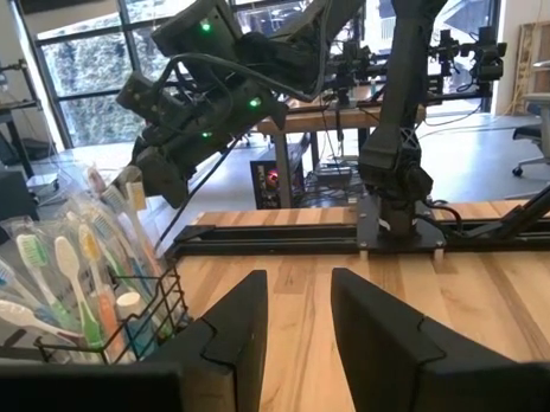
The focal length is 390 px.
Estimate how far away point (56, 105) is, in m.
4.98
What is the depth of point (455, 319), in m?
0.44
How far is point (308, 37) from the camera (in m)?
0.40
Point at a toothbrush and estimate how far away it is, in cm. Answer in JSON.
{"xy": [32, 250], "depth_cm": 31.8}
